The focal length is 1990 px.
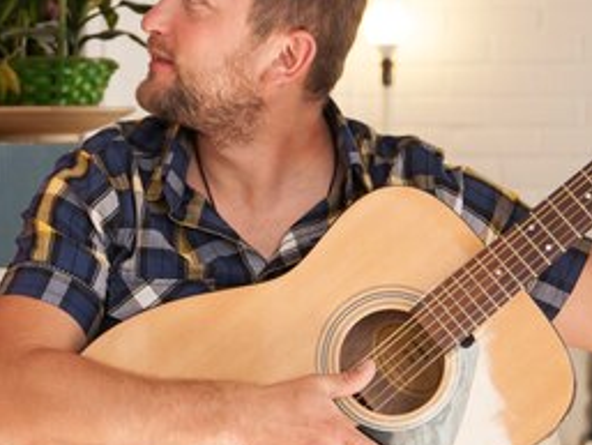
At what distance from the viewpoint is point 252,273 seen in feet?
6.87

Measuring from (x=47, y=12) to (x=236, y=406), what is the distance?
4.80ft

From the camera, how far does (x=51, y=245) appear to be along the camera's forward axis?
2031mm

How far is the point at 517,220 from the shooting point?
2220 mm

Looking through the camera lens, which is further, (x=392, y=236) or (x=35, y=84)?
(x=35, y=84)

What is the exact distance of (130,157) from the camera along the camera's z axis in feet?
6.98

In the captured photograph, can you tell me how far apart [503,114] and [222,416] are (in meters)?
4.47

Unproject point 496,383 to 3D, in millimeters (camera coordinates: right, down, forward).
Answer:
(199, 160, 1985)

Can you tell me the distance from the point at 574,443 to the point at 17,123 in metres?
2.63

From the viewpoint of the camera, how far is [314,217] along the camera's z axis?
214 cm

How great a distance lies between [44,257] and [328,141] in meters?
0.37

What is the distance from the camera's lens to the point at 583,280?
7.15ft

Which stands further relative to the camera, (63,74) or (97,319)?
(63,74)

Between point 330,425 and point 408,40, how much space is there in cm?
455

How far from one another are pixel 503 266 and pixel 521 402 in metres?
0.14

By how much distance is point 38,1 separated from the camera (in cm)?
321

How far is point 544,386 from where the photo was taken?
199 cm

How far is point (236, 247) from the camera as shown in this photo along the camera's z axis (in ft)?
6.88

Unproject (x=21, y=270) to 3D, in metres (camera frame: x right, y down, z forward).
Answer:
(-0.28, 0.05, 2.03)

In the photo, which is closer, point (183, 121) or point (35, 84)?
point (183, 121)

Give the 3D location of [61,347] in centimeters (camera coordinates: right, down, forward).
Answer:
(-24, 13, 200)
